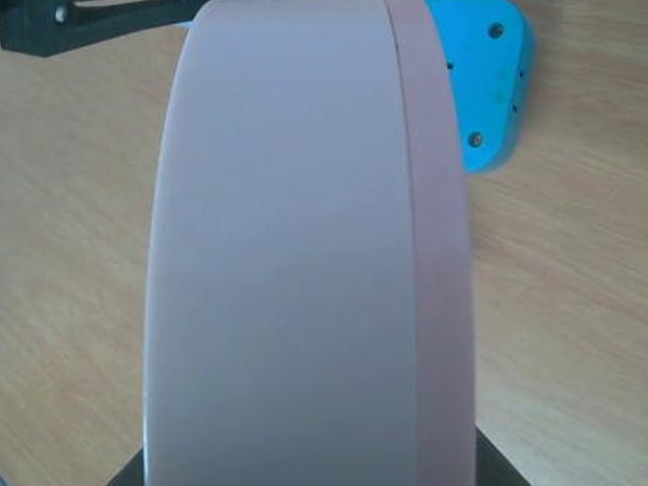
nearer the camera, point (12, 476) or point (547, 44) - Point (547, 44)
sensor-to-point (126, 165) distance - 13.8 in
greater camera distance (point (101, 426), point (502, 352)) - Point (101, 426)
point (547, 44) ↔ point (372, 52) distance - 7.2 in
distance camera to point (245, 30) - 2.5 in
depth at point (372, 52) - 2.3 in
